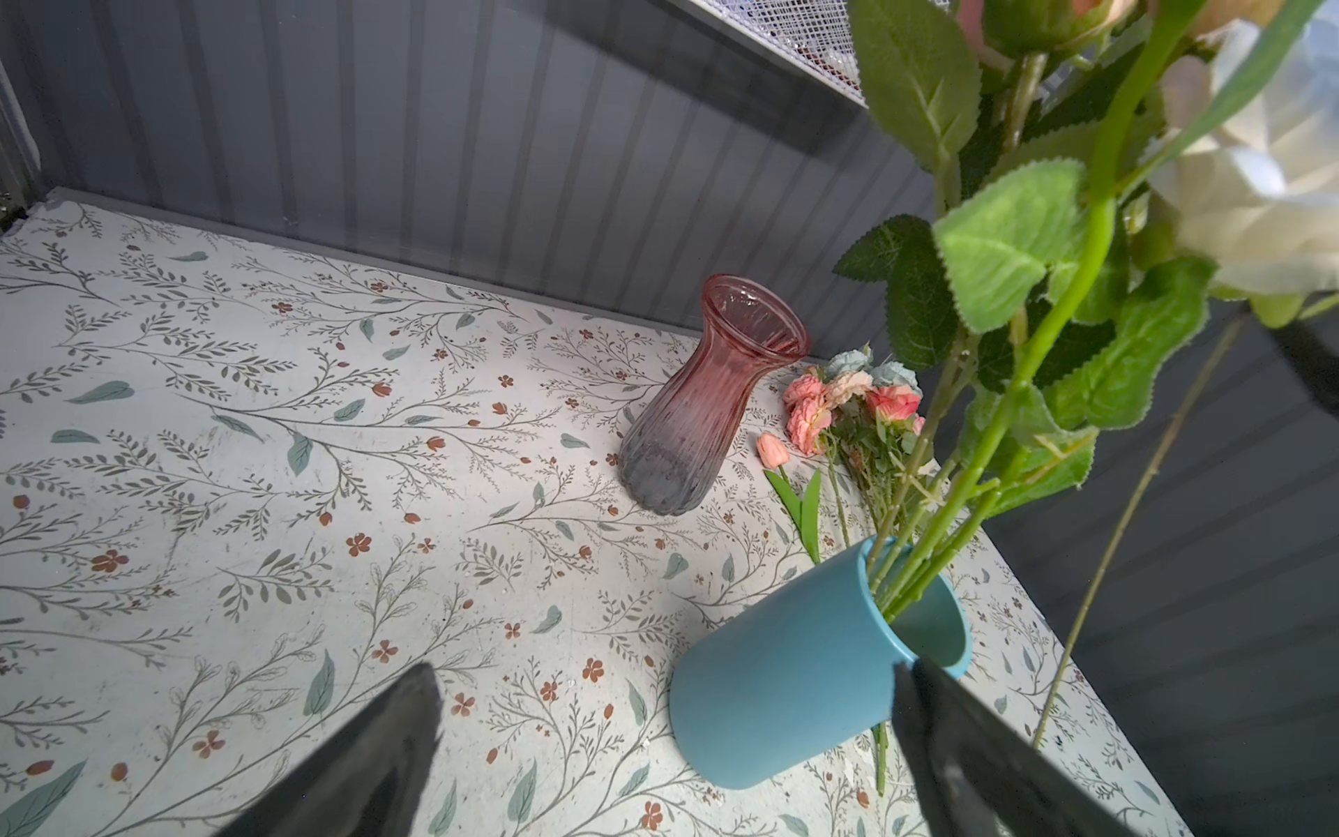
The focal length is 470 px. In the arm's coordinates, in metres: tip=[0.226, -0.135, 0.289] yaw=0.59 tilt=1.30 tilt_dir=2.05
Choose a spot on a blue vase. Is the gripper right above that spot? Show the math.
Blue vase: pixel (783, 684)
Where the gripper would land: below the picture
Offset right in the picture ~ 0.134 m
Offset up in the picture ~ 0.064 m
Picture right, in the arm's axes = (cos(yaw), sin(yaw)) = (cos(0.59), sin(0.59)) = (0.831, 0.556)
Picture up, in the arm's axes = (-sin(yaw), cos(yaw)) = (-0.556, 0.831)
Move = offset right * picture right + offset up * picture up = 0.134 * (0.831, 0.556) + 0.064 * (-0.556, 0.831) = (0.076, 0.128) m
Goal = tip + move = (0.226, -0.135) + (0.076, 0.128) = (0.302, -0.007) m
Distance to move = sqrt(0.076**2 + 0.128**2) = 0.149 m
Lined up (within 0.02 m)? 0.149 >= 0.02, so no
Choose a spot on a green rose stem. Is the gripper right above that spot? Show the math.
Green rose stem: pixel (1090, 259)
Where the gripper would land: below the picture
Offset right in the picture ~ 0.090 m
Offset up in the picture ~ 0.086 m
Picture right, in the arm's axes = (cos(yaw), sin(yaw)) = (cos(0.59), sin(0.59)) = (0.831, 0.556)
Picture up, in the arm's axes = (-sin(yaw), cos(yaw)) = (-0.556, 0.831)
Move = offset right * picture right + offset up * picture up = 0.090 * (0.831, 0.556) + 0.086 * (-0.556, 0.831) = (0.027, 0.122) m
Goal = tip + move = (0.226, -0.135) + (0.027, 0.122) = (0.253, -0.013) m
Distance to move = sqrt(0.027**2 + 0.122**2) = 0.125 m
Lined up (within 0.02 m)? 0.125 >= 0.02, so no
